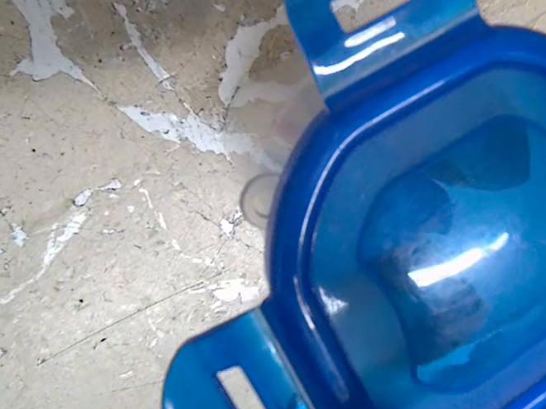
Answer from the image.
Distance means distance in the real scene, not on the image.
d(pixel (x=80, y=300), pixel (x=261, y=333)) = 16.3 cm.
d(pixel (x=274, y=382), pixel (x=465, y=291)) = 4.0 cm.
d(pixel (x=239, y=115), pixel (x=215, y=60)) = 2.3 cm.
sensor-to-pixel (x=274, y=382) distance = 10.5 cm.
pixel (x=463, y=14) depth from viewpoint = 9.4 cm.
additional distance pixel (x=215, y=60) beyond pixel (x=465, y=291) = 12.3 cm.
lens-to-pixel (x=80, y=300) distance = 24.7 cm.
